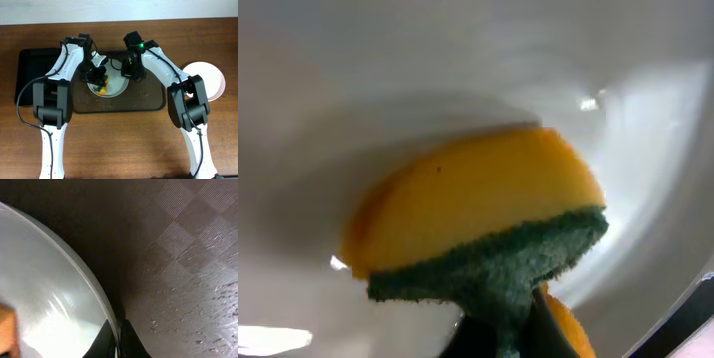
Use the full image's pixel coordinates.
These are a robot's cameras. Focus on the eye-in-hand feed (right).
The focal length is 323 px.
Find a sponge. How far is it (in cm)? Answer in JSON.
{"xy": [481, 219], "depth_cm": 7.6}
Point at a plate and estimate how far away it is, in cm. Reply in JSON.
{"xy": [392, 81], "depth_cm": 7.0}
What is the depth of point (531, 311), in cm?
7.2
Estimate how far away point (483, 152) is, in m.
0.09
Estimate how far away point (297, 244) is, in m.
0.08
